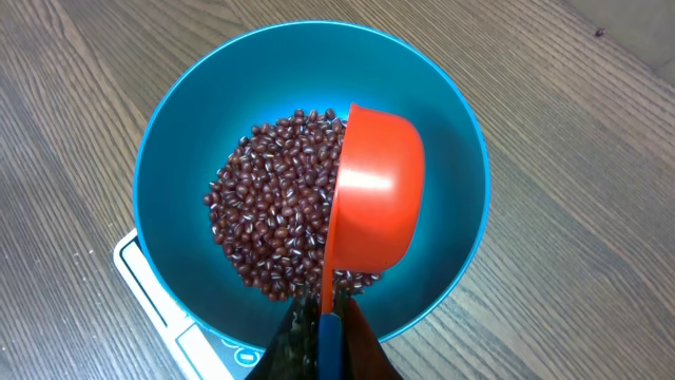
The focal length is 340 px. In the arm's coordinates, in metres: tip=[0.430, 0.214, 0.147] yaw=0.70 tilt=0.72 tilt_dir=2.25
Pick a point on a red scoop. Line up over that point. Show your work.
Red scoop: pixel (375, 201)
Going straight down, the gripper lands at: (330, 301)
Offset right in the picture ≈ 0.013 m
Offset up in the picture ≈ 0.033 m
Picture right, in the arm's axes = (cos(yaw), sin(yaw)) = (cos(0.70), sin(0.70)) = (0.765, 0.644)
Picture up, in the arm's axes = (-sin(yaw), cos(yaw)) = (-0.644, 0.765)
Move = offset right × picture right + offset up × picture up = 0.013 × (0.765, 0.644) + 0.033 × (-0.644, 0.765) = (-0.011, 0.034) m
New position = tip + move = (0.430, 0.214) + (-0.011, 0.034) = (0.419, 0.248) m
Length of the move = √((-0.011)² + 0.034²) = 0.036 m
Already lined up (within 0.02 m)? 0.036 ≥ 0.02, so no
